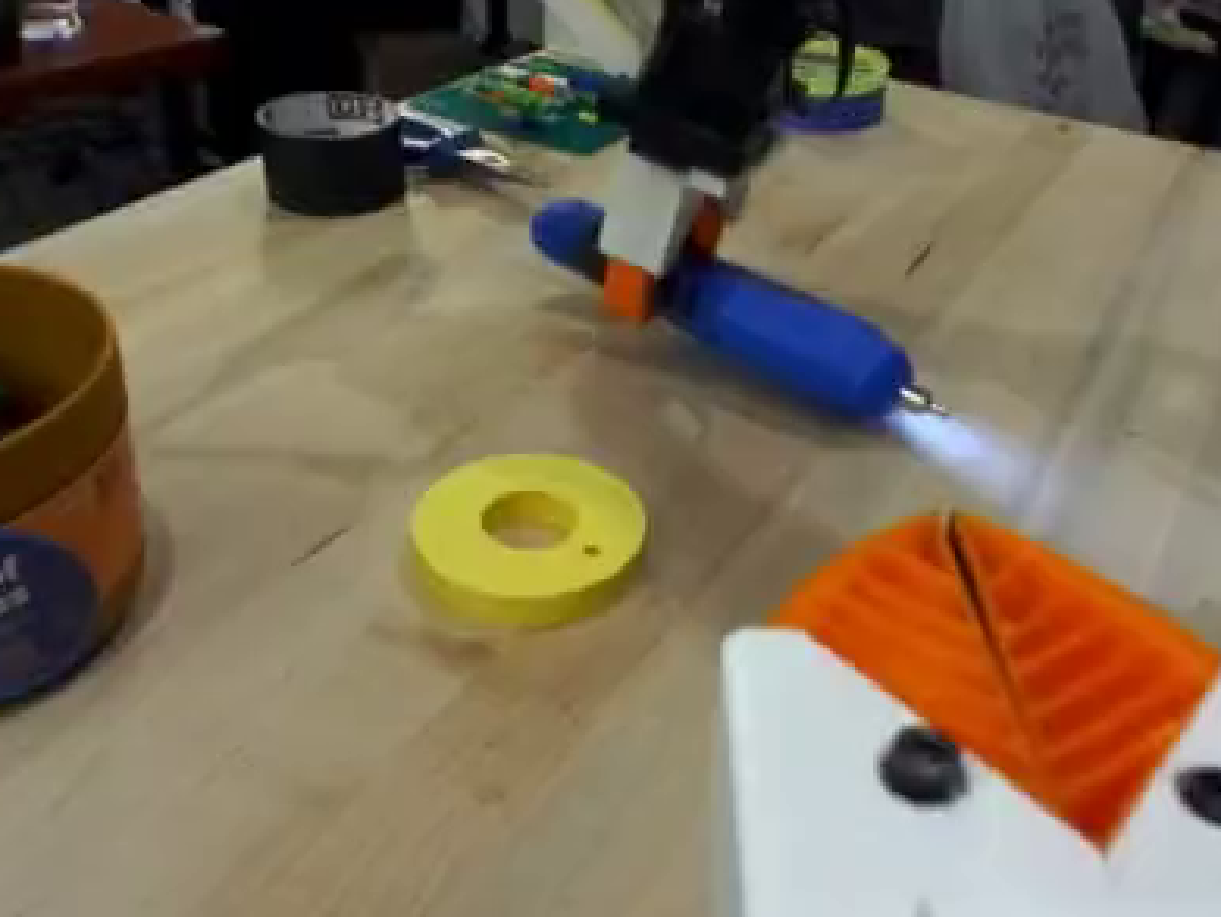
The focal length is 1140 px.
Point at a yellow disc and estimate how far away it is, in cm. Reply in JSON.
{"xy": [530, 521], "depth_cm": 45.0}
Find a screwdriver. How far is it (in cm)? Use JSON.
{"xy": [781, 333], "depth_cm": 52.3}
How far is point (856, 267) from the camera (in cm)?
66.8
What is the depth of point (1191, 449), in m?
0.53
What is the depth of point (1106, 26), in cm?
134.4
